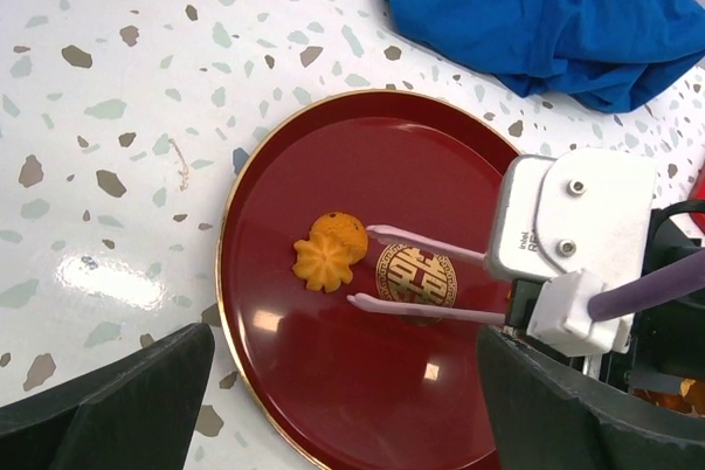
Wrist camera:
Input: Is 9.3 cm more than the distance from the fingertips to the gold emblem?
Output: no
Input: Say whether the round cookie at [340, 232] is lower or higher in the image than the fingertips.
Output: higher
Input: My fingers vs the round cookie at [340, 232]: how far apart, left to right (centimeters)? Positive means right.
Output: -1
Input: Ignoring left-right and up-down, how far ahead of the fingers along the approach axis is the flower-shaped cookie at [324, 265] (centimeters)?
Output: 12
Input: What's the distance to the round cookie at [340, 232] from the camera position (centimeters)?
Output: 33
